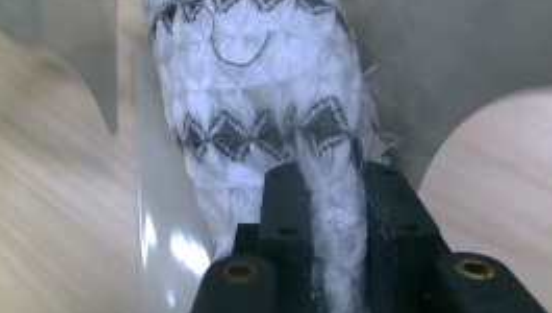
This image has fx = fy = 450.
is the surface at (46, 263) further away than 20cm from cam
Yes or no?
no
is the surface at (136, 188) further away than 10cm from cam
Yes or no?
yes
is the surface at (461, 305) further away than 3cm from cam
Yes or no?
yes
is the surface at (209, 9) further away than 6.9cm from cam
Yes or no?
yes
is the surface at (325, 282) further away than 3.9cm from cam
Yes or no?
yes
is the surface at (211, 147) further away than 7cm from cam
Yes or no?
yes
